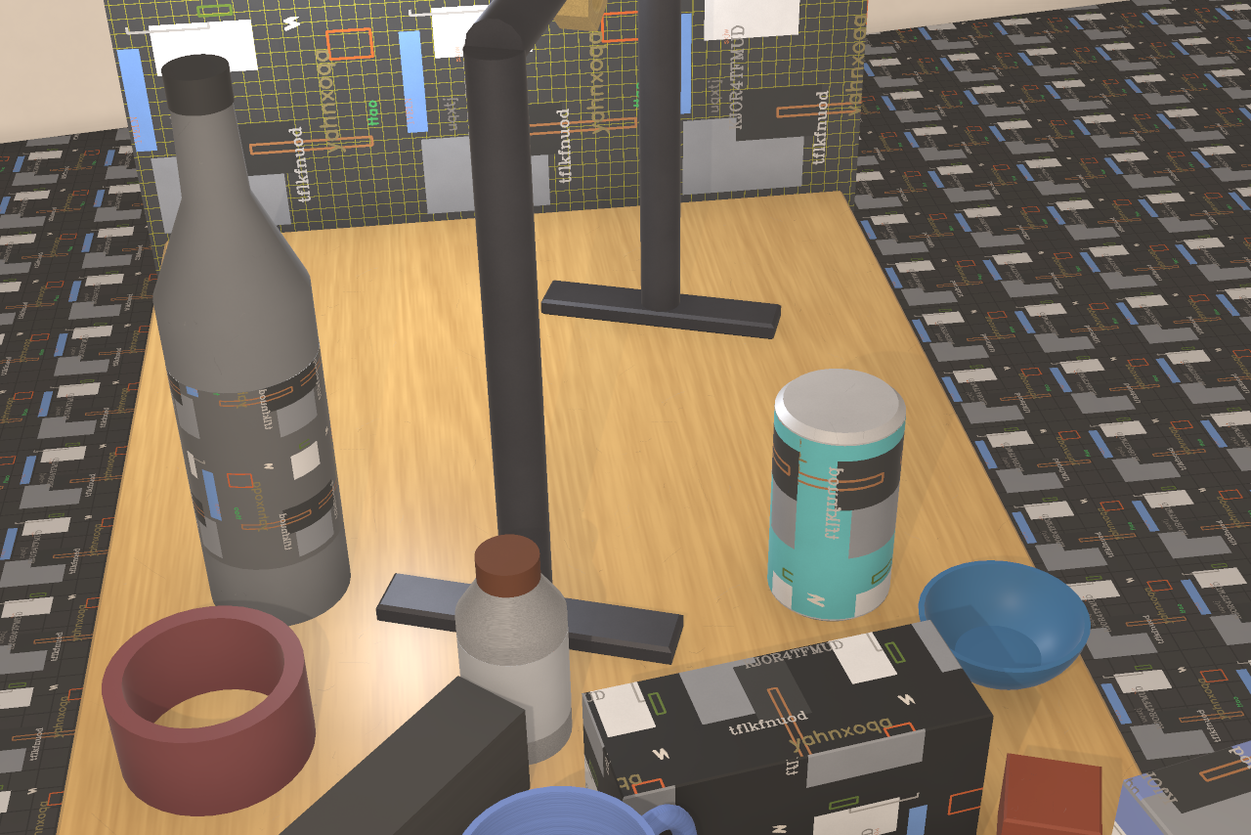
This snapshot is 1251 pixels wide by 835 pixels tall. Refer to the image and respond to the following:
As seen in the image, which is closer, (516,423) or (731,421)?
(516,423)

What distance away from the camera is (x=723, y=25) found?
1228mm

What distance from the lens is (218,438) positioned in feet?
2.765

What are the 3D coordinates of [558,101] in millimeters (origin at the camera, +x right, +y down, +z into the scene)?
(-49, -229, 1244)

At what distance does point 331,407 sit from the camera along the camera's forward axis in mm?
1083

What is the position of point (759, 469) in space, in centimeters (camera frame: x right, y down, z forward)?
(8.0, 3.1, 102.2)

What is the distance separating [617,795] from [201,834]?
0.717 feet

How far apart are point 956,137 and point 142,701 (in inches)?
114.31

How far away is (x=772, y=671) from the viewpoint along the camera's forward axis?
74.8 centimetres

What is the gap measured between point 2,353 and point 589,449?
6.900ft

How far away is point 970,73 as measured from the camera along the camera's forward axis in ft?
12.352

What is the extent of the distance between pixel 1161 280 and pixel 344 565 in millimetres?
2381

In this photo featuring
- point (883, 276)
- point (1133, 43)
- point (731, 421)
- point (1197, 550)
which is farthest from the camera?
point (1133, 43)

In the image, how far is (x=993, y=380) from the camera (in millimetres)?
2763

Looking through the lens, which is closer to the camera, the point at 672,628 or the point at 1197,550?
the point at 672,628

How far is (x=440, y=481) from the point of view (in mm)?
1017

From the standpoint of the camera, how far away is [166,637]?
841mm
